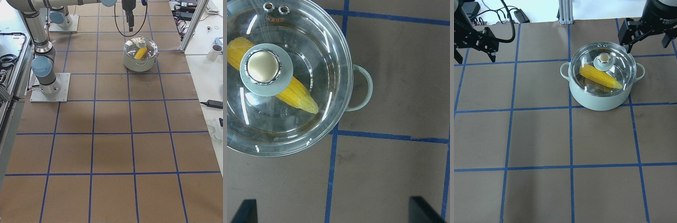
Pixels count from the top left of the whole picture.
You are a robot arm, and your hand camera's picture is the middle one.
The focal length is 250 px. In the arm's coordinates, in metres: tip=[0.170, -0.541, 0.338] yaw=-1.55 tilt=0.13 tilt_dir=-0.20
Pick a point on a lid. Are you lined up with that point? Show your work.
Lid: at (298, 96)
Going straight down, the gripper lands at: (314, 146)
Error right in the image ~ -0.028 m
Error up in the image ~ 0.094 m
Image right, in the arm's axes = (cos(yaw), sin(yaw)) = (cos(-1.55), sin(-1.55)) = (0.021, -1.000)
Image up, in the arm's axes = (-sin(yaw), cos(yaw)) = (1.000, 0.021)
Move = error right * image right + error up * image up = -0.028 * (0.021, -1.000) + 0.094 * (1.000, 0.021) = (0.093, 0.030) m
Target = tip + move = (0.170, -0.541) + (0.093, 0.030) = (0.263, -0.511) m
Distance to move = sqrt(0.093**2 + 0.030**2) = 0.098 m
Lined up (within 0.02 m)? 0.098 >= 0.02, so no
